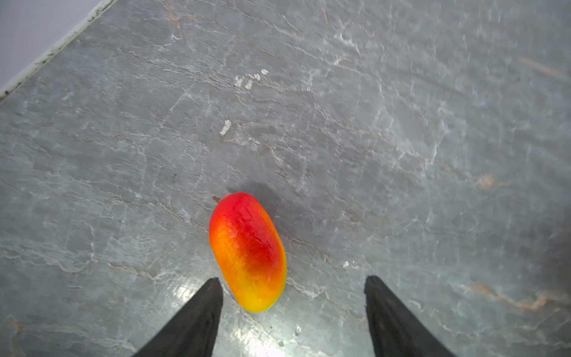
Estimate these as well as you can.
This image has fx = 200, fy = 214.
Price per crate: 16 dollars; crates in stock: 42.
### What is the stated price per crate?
16 dollars

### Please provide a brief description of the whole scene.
A single red and yellow mango-like fruit rests on a grey surface with pale and brownish veining. Two dark gripper tips reach in from the bottom edge, and a pale area is visible in the upper left corner.

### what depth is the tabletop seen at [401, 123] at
The tabletop seen at [401, 123] sits about 8.4 inches away.

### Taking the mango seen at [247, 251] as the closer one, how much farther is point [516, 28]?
5.1 inches behind.

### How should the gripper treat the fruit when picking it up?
It should close gently around the sides of the fruit so that the skin is not bruised.

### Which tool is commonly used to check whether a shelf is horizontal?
A spirit level.

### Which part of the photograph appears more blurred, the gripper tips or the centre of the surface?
The gripper tips.

